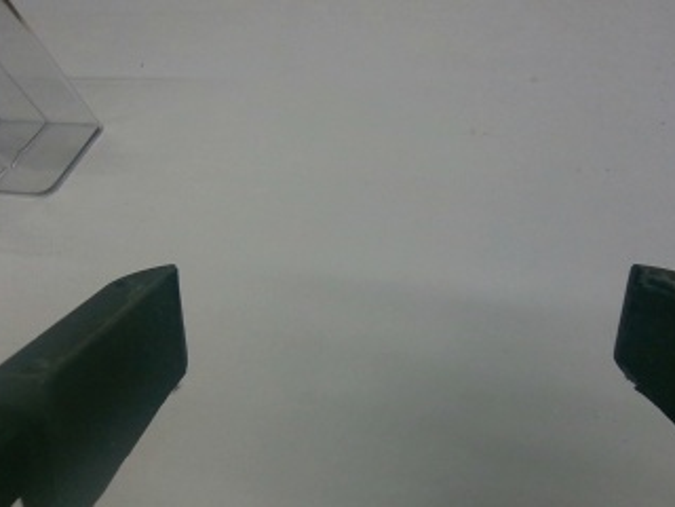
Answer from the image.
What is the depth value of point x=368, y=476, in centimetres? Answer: 14.3 cm.
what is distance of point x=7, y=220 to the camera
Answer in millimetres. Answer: 249 mm.
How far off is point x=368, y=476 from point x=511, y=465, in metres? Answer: 0.044 m.
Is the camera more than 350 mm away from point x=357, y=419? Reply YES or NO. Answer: NO.
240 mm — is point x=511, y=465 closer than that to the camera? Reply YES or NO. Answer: YES.
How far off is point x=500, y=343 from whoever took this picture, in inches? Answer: 6.3 in.
